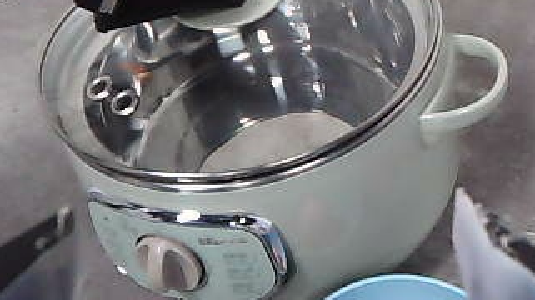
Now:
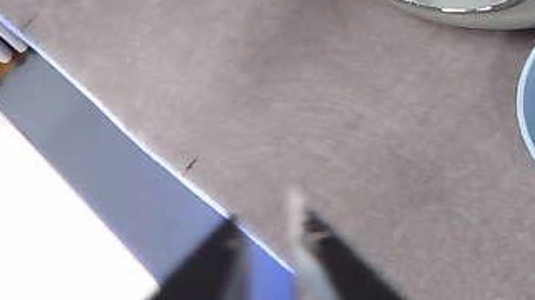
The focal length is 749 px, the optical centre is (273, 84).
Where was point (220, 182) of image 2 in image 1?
out of view
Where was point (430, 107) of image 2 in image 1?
out of view
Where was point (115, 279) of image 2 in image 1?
out of view
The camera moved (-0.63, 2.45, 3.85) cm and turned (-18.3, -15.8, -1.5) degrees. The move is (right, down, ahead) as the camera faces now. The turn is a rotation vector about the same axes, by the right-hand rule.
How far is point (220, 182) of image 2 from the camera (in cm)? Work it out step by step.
In image 1: out of view, so can't triangulate
Depth ≈ 44.0 cm
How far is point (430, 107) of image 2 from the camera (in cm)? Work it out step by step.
In image 1: out of view, so can't triangulate
Depth ≈ 41.4 cm
